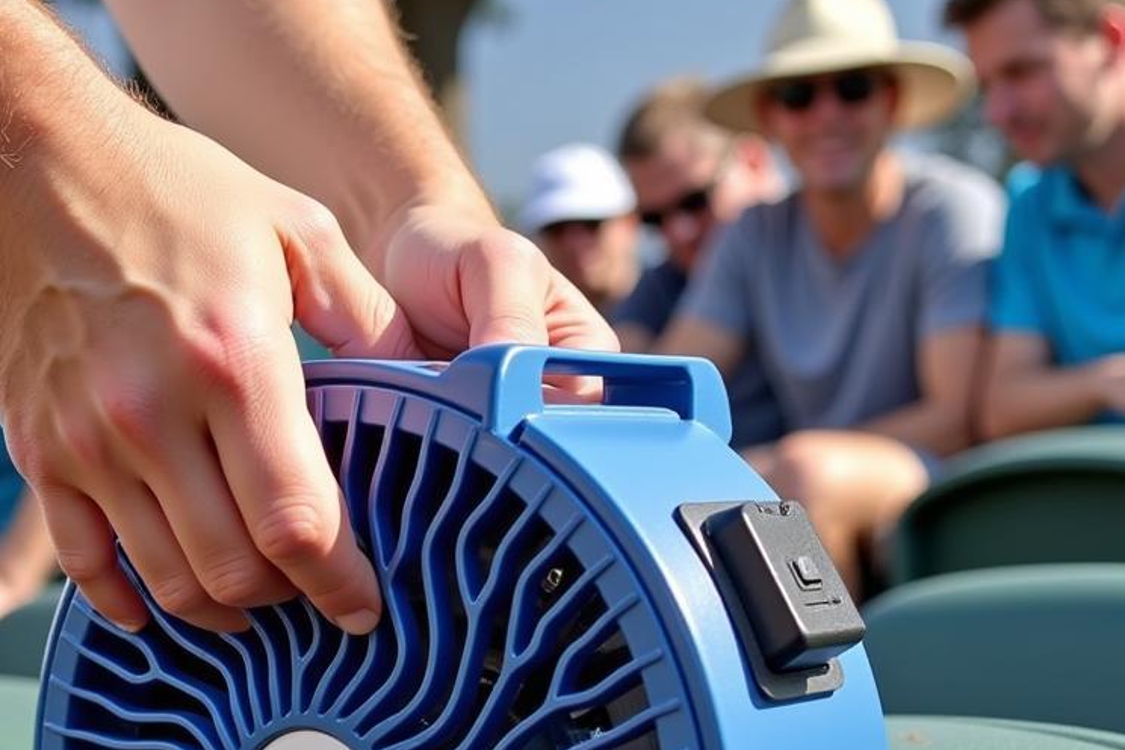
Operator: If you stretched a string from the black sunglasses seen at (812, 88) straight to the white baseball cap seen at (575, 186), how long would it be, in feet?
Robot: 2.9
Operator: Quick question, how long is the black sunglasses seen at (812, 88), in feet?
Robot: 0.5
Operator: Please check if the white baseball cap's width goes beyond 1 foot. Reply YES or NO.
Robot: NO
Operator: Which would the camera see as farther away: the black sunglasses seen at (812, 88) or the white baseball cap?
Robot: white baseball cap
